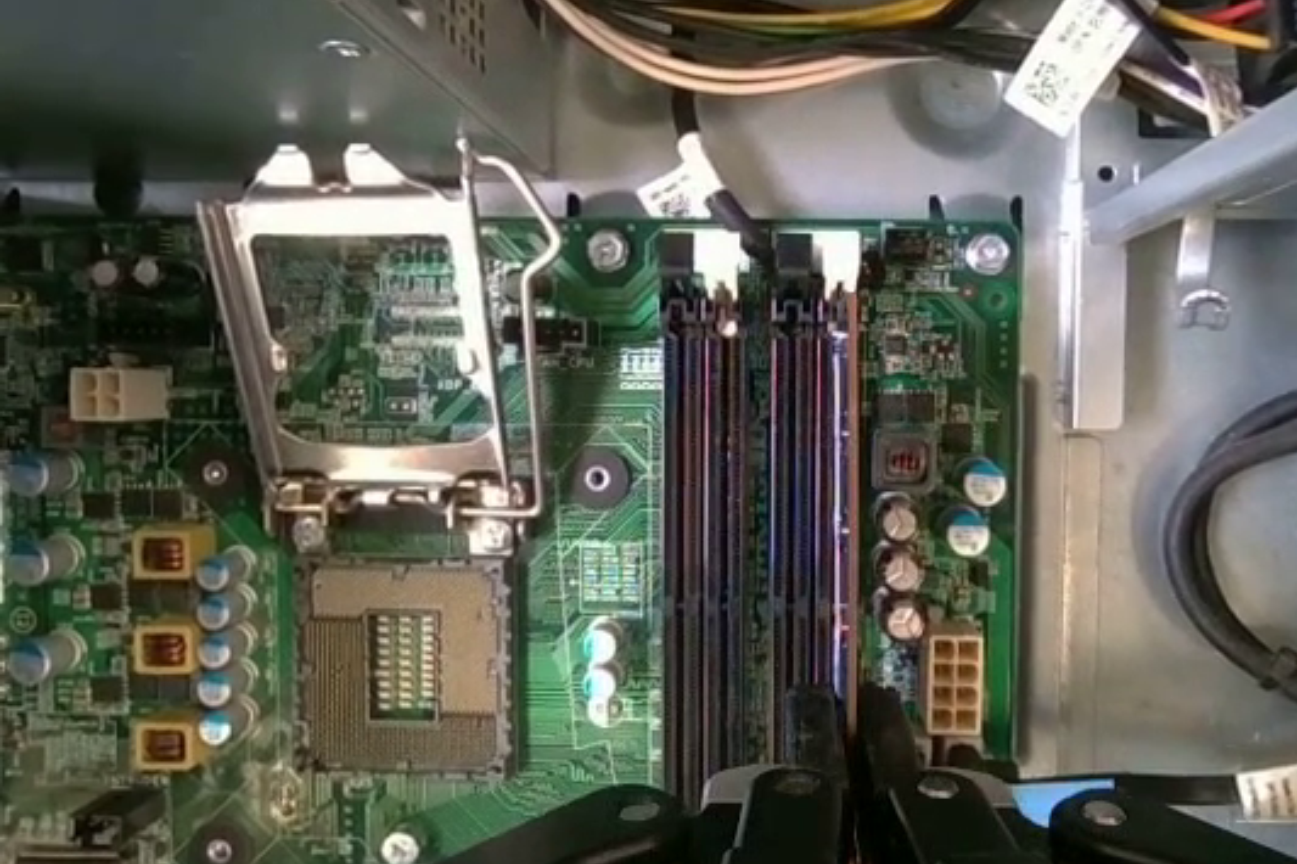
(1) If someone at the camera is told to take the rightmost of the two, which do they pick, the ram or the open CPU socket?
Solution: the ram
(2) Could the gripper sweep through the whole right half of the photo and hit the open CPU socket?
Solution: no
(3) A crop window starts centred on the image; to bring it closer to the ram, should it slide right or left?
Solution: right
